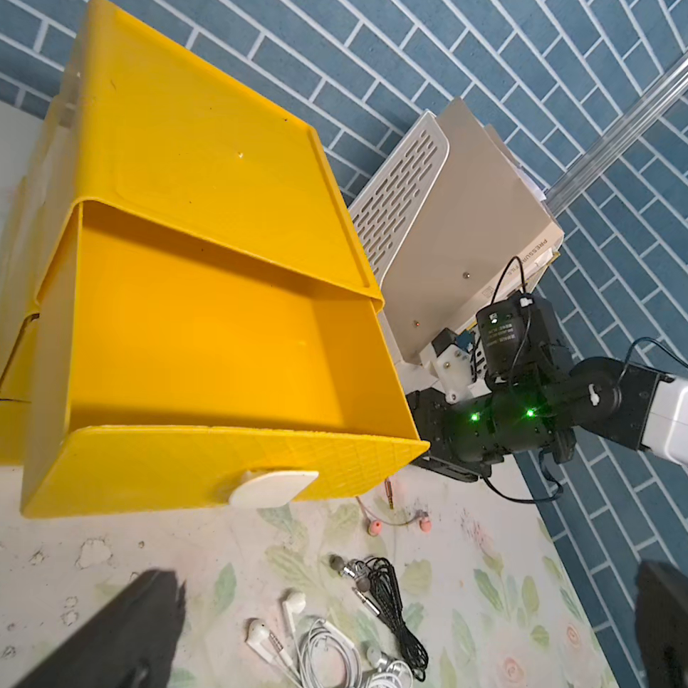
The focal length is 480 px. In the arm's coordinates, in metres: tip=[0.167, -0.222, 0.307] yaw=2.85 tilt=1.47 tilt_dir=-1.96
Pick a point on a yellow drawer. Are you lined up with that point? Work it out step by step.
Yellow drawer: pixel (181, 464)
Where the gripper would land, going straight down: below the picture
Offset right in the picture ≈ -0.022 m
Offset up in the picture ≈ 0.079 m
Picture right, in the arm's axes = (cos(yaw), sin(yaw)) = (cos(2.85), sin(2.85)) = (-0.958, 0.287)
Picture up, in the arm's axes = (-sin(yaw), cos(yaw)) = (-0.287, -0.958)
Move = offset right * picture right + offset up * picture up = -0.022 * (-0.958, 0.287) + 0.079 * (-0.287, -0.958) = (-0.002, -0.082) m
Target = tip + move = (0.167, -0.222) + (-0.002, -0.082) = (0.165, -0.304) m
Distance to move = sqrt((-0.002)^2 + (-0.082)^2) = 0.082 m
Lined up (within 0.02 m)? 0.082 >= 0.02, so no
